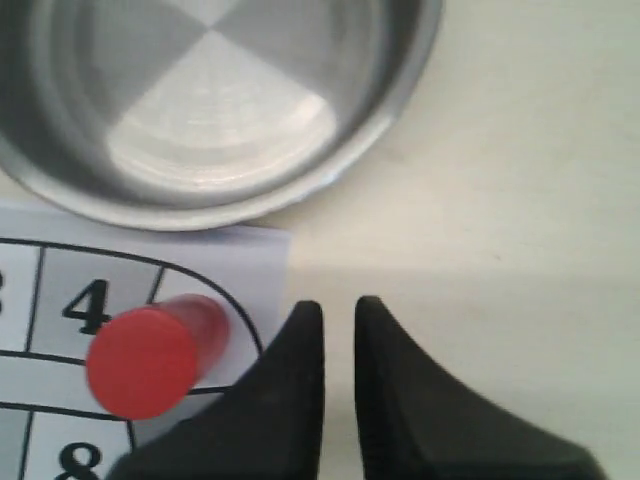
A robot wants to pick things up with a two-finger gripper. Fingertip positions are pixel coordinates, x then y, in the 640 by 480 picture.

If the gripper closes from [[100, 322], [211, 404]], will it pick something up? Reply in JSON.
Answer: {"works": true}

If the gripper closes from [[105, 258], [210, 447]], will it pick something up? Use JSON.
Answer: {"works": true}

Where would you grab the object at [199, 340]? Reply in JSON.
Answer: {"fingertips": [[130, 279], [211, 409]]}

